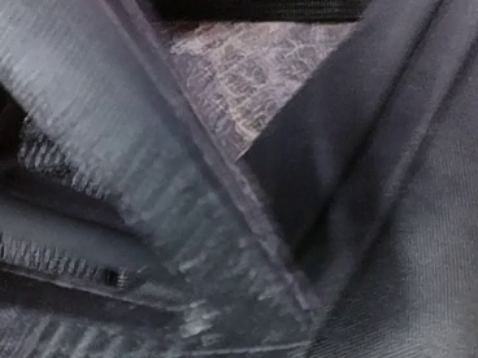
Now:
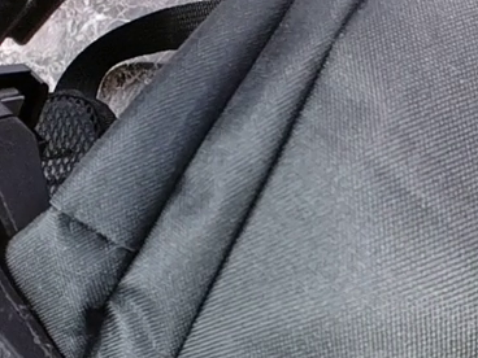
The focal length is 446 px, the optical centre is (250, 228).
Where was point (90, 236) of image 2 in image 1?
moved
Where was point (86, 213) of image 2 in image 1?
moved
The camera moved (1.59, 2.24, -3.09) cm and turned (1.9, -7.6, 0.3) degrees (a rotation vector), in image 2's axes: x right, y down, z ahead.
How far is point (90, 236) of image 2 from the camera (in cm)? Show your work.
Same point in image 1: it moved, so can't triangulate
Depth ≈ 8.5 cm
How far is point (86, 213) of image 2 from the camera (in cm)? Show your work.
Same point in image 1: it moved, so can't triangulate
Depth ≈ 8.2 cm
